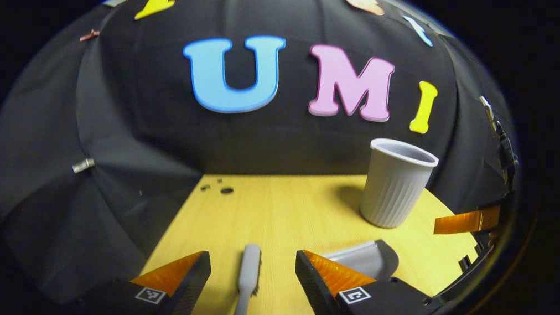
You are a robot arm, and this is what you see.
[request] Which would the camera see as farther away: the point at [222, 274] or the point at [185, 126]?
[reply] Of the point at [222, 274] and the point at [185, 126], the one with the larger depth is the point at [185, 126].
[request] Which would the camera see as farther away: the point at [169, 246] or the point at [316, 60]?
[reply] Of the point at [169, 246] and the point at [316, 60], the one with the larger depth is the point at [316, 60].
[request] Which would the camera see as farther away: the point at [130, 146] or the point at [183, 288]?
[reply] Of the point at [130, 146] and the point at [183, 288], the one with the larger depth is the point at [130, 146].
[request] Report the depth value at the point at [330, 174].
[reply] The camera sees the point at [330, 174] at a depth of 23.8 inches.
